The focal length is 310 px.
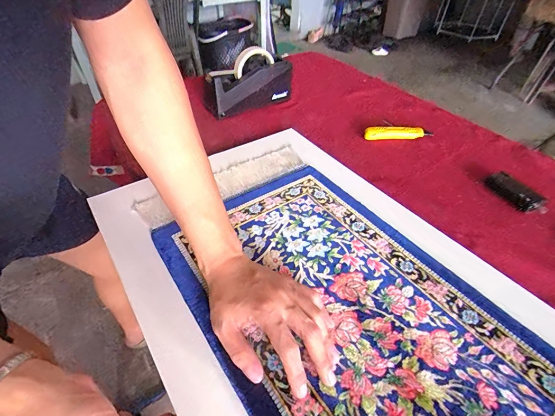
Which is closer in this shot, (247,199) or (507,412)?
(507,412)

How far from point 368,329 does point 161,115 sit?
315 millimetres

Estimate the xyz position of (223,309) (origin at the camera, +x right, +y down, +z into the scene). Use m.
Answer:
(-0.055, 0.104, 0.319)

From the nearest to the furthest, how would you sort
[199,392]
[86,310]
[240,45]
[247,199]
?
[199,392]
[247,199]
[86,310]
[240,45]

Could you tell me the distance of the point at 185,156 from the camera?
330 mm

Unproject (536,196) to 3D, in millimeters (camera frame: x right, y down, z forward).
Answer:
(411, -18, 496)

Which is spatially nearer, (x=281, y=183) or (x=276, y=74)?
(x=281, y=183)

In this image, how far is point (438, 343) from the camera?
33.4 cm

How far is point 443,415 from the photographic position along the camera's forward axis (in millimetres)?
286

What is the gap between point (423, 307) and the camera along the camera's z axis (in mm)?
365

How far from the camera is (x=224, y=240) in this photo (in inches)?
13.73

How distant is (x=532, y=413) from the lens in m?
0.289

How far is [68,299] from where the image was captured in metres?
1.226

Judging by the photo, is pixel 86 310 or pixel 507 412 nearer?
pixel 507 412

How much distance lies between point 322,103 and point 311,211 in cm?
46.6

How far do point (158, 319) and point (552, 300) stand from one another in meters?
0.473

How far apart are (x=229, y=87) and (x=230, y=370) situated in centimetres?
58.1

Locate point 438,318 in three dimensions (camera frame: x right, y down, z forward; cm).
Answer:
(18.3, 12.6, 35.5)

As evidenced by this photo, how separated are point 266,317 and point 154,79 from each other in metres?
0.254

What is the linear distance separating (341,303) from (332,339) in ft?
0.151

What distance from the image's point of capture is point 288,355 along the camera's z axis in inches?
11.21

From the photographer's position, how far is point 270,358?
0.319m

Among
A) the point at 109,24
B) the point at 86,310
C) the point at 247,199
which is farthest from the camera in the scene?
the point at 86,310
